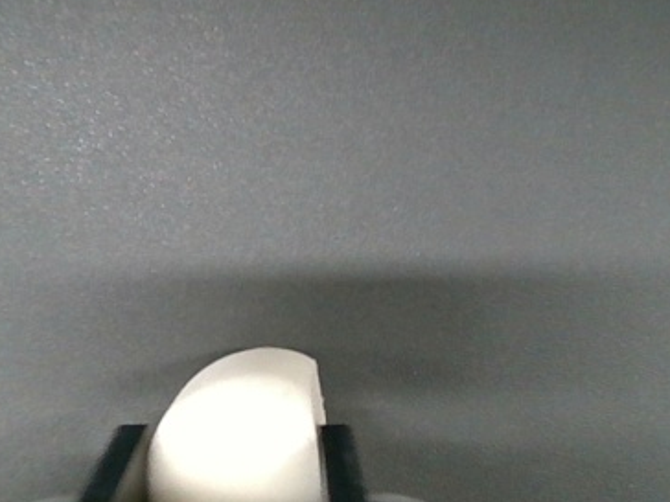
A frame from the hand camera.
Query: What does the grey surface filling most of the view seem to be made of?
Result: Perhaps plastic or painted metal
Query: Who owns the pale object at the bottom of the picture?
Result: I can't tell from the photo who owns it.
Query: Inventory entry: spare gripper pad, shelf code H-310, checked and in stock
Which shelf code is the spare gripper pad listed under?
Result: H-310
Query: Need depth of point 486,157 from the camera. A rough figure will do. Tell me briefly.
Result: That's 19 cm.
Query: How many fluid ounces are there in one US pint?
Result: 16 fluid ounces
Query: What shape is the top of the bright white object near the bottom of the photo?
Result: Its top is rounded like a dome, with a straighter edge on the right side.
